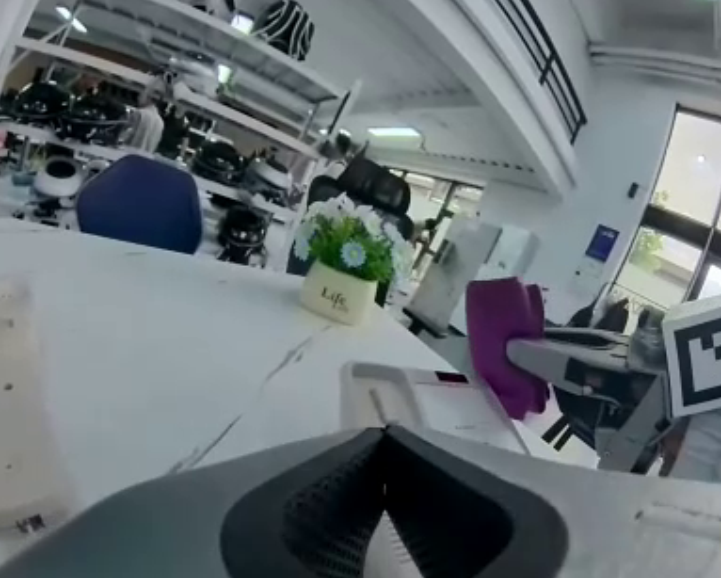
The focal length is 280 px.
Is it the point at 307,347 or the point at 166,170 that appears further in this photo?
the point at 166,170

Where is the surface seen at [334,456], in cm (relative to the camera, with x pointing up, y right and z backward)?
(-5.2, -0.9, -8.1)

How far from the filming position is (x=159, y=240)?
873 millimetres

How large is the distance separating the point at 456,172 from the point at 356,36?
2.895 meters

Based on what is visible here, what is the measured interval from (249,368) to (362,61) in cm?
368.7

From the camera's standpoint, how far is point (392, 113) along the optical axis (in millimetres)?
3582

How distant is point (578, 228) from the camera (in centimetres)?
301.4

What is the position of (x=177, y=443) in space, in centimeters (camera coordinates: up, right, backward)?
(-10.3, -12.3, -16.2)

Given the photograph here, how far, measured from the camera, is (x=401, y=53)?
7.731 ft

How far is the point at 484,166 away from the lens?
4177 mm

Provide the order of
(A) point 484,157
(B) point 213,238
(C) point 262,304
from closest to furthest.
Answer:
(C) point 262,304
(B) point 213,238
(A) point 484,157

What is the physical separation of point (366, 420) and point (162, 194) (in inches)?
41.46

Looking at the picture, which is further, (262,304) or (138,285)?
(262,304)

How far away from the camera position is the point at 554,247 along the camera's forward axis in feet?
10.612

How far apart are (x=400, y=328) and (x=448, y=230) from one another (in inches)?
157.09

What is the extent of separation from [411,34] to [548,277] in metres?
3.177

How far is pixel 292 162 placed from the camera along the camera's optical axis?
2.183 m

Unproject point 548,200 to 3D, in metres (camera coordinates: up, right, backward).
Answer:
(1.226, 2.573, -3.349)

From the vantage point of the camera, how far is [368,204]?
1.183 meters

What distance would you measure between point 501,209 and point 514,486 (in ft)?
14.789

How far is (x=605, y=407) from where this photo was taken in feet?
0.555

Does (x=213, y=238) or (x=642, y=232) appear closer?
(x=213, y=238)

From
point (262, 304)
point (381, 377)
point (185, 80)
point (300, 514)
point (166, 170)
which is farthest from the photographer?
point (185, 80)
